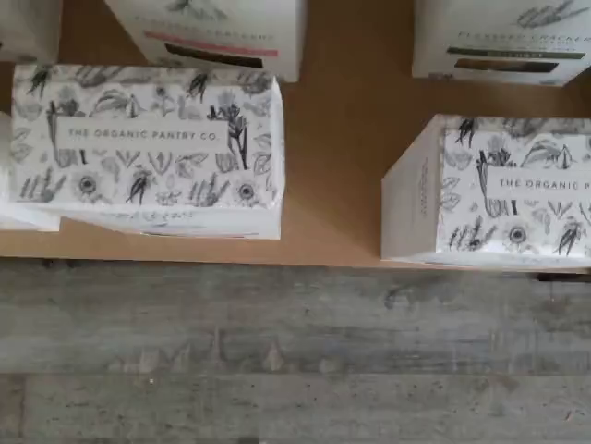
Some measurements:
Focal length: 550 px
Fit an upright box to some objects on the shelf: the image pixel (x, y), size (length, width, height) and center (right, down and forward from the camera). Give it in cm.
- white patterned cracker box: [158, 151]; [12.0, 6.9, 18.7]; [-6.7, -2.7, 34.3] cm

